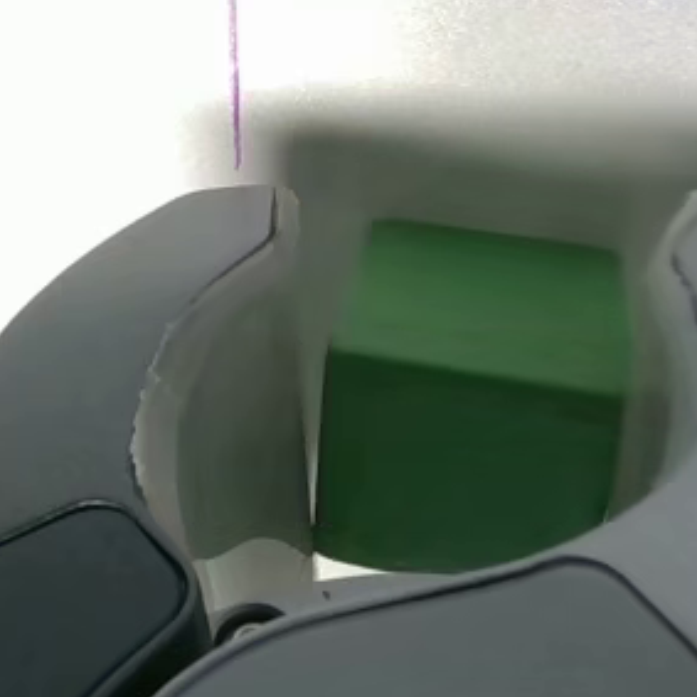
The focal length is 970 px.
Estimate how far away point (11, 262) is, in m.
0.186
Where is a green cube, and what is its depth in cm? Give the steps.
Position in the image: (476, 360)
Opposite edges: (325, 385), (620, 427)
Size in pixels = sqrt((620 - 325)^2 + (427 - 385)^2) = 298 px
Real size ≈ 3.7 cm
Depth = focal length * real size / size in pixels = 970 * 3.7 / 298 = 12.0 cm
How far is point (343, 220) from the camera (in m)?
0.163
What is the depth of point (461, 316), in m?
0.131
